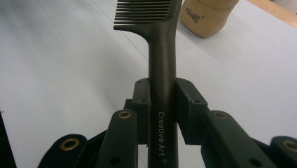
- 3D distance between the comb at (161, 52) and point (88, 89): 153 mm
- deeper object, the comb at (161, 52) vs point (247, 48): point (247, 48)
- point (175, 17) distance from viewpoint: 93 mm
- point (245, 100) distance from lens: 215 mm
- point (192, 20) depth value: 261 mm
